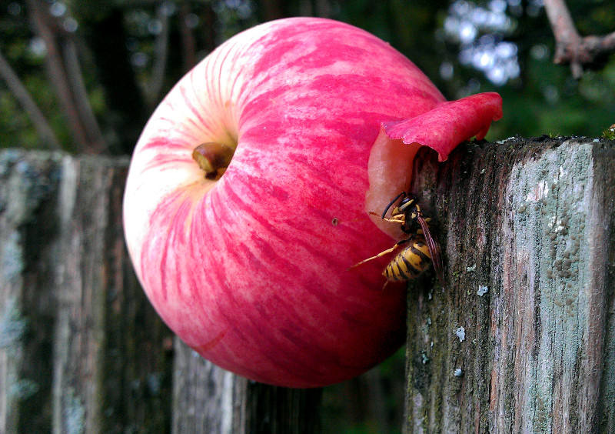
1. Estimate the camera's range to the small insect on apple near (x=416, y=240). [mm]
~141 mm
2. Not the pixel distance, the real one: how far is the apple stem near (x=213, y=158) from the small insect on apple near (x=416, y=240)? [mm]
~43 mm
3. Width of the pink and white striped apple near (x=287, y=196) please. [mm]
~62 mm
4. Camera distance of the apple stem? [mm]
~162 mm
